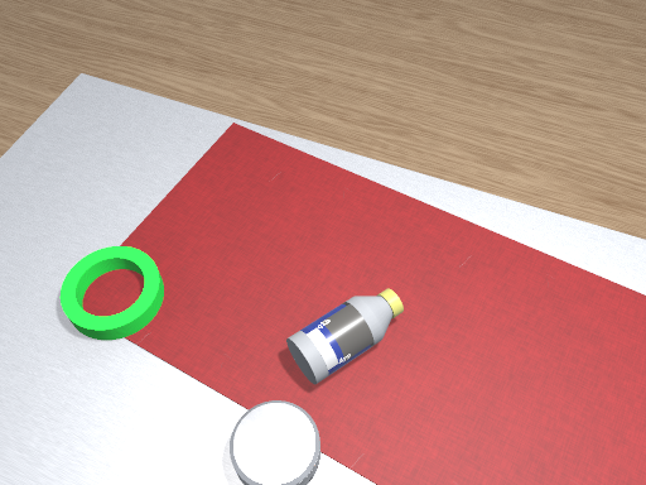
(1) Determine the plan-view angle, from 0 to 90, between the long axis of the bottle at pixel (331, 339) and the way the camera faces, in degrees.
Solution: 57
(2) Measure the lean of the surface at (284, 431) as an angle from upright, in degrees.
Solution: 90
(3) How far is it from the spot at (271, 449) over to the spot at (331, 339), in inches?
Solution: 4.7
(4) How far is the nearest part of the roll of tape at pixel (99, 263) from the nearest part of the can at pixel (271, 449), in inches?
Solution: 6.5
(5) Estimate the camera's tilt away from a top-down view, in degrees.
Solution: 35
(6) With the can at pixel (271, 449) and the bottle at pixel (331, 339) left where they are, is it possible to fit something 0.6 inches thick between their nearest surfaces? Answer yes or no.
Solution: yes
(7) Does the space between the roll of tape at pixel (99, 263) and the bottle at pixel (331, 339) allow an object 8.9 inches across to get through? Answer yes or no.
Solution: no
